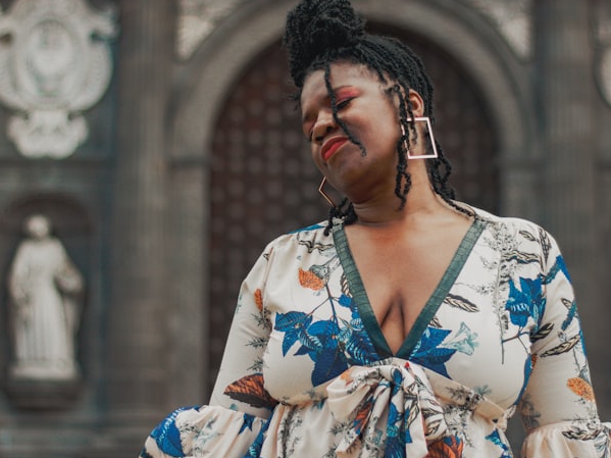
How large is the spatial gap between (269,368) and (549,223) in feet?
46.8

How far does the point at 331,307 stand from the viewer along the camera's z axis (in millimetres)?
3433

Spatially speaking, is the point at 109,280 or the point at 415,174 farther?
the point at 109,280

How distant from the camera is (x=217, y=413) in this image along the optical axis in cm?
356

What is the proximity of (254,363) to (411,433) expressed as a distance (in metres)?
0.49

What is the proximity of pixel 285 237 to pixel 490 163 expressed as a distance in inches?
578

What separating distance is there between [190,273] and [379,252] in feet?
46.5

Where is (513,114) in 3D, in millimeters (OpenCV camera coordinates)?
(2147, -1179, 18001)

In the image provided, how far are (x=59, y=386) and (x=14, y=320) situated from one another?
0.79m

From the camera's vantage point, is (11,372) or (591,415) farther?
(11,372)

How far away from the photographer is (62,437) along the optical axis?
17.4 m

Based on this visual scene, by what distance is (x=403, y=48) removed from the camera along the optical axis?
361 centimetres

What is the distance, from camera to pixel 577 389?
11.6 feet

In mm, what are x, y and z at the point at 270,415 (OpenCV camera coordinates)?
(-71, 380, 3569)

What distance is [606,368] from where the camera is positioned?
17.4 metres

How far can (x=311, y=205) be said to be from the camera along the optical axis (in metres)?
18.2

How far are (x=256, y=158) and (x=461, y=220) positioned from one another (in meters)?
14.7

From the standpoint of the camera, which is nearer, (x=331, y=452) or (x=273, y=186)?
(x=331, y=452)

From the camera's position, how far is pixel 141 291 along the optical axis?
17.4 m

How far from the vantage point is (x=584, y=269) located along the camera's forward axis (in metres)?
17.4

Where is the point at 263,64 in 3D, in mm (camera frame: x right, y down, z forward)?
(-441, -1733, 18411)
